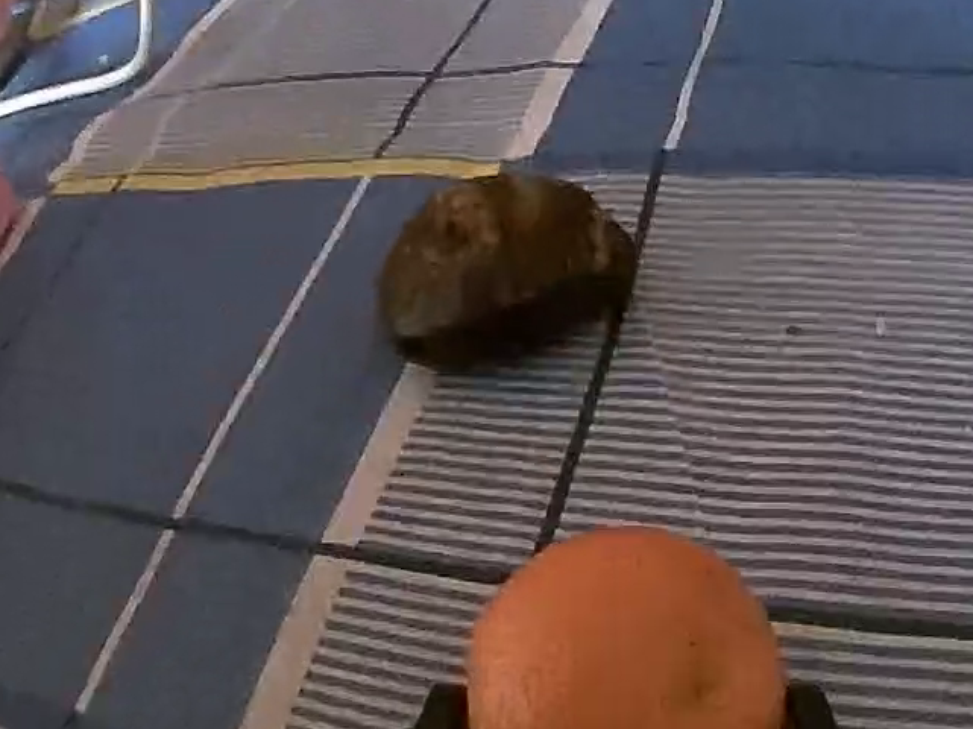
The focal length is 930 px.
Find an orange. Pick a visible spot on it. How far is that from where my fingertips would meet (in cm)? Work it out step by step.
Where the fingertips would meet: pixel (632, 718), depth ~ 12.9 cm
Orange: pixel (626, 710), depth ~ 9.7 cm
Forward = object depth - fingertip depth = 9.7 - 12.9 = -3.2 cm
Right of the fingertips ~ -0.1 cm
Down from the fingertips ~ -1.0 cm
Distance = sqrt(forward**2 + right**2 + down**2) = sqrt((-3.2)**2 + (-0.1)**2 + (-1.0)**2) = 3.4 cm
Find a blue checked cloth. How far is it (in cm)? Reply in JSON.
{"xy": [949, 345], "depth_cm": 16.2}
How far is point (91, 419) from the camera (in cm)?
18.9
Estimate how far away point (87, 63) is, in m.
0.33
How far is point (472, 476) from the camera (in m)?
0.16
